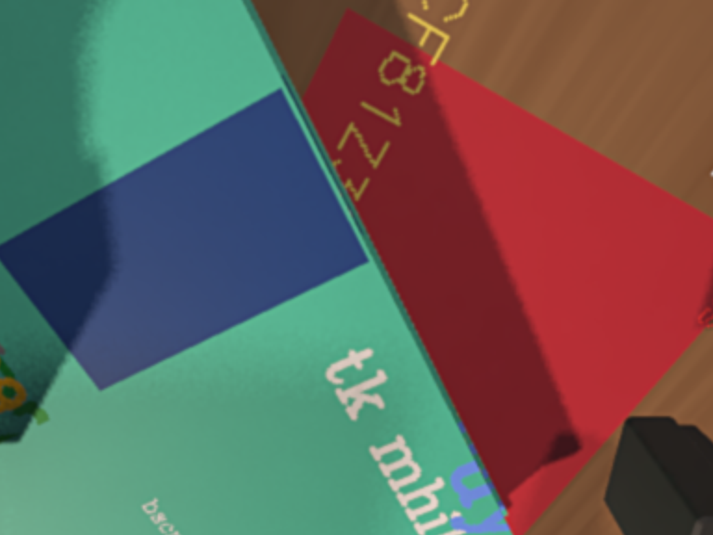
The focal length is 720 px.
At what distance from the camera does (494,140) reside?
0.10m

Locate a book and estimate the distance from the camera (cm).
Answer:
(23, 257), 8.8 cm

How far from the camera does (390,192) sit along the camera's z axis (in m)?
0.10

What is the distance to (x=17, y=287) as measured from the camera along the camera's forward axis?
8.9cm

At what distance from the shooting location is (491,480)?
0.393 ft

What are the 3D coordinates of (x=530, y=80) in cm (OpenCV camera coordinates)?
(2.1, -2.3, 9.6)

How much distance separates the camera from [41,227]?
0.09 meters

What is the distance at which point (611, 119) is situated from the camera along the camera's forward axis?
9.9 cm

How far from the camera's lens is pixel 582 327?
11.0 centimetres

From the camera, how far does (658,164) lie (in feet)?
0.33
